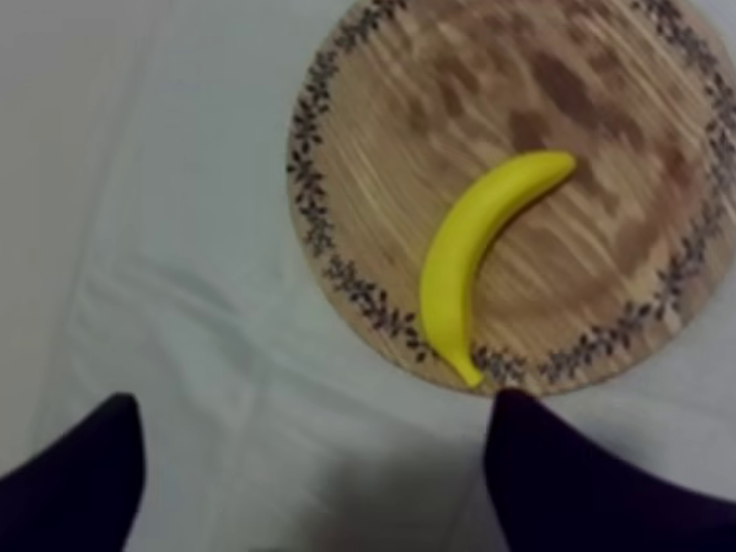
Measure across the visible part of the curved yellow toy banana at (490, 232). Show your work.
Real span ~ 14.2 cm
Edge pixels: (438, 354), (524, 154)
Span in the image = sqrt((524 - 438)**2 + (354 - 154)**2) = 218 px
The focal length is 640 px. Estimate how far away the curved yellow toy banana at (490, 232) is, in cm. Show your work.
Depth = focal length * real span / span in the image = 640 * 14.2 / 218 = 41.7 cm
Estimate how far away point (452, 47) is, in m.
0.438
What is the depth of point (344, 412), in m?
0.460
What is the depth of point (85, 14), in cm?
54.3
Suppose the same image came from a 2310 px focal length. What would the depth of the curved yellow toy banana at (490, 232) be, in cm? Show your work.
Depth = focal length * real span / span in the image = 2310 * 14.2 / 218 = 150.5 cm
